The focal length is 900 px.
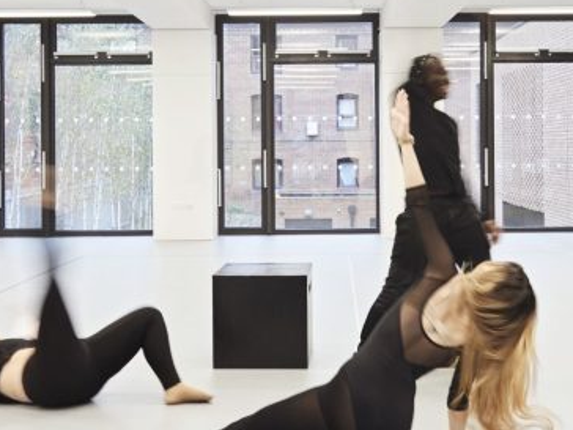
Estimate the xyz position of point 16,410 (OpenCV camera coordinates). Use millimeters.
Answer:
(-1240, 897, 4234)

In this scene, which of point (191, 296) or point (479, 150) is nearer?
point (191, 296)

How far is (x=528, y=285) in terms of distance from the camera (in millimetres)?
2585

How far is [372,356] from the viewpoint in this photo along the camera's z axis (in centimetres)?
280

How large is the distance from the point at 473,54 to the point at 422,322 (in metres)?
11.3

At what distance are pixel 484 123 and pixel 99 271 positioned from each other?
667cm

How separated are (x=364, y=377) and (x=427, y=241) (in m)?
0.47

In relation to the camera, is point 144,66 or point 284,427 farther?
point 144,66

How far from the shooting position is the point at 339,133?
44.2 feet

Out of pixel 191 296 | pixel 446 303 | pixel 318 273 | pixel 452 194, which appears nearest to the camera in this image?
pixel 446 303

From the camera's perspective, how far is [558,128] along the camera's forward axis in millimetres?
13472

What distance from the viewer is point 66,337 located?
3.88 metres

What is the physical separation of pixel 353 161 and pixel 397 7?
2.98m

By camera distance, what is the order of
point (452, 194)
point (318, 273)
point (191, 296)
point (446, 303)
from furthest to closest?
point (318, 273) > point (191, 296) > point (452, 194) > point (446, 303)

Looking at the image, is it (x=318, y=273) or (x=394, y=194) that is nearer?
(x=318, y=273)

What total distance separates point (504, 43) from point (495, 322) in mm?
11486

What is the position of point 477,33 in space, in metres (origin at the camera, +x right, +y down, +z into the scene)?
(2.87, -2.71, 13.35)

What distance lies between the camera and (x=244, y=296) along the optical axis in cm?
499

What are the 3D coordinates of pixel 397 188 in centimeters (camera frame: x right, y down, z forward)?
(159, -38, 1285)

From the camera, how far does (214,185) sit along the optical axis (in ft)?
42.4

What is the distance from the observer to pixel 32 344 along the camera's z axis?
4192 mm

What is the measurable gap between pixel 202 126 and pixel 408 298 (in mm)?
10090

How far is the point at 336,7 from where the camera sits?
12095mm
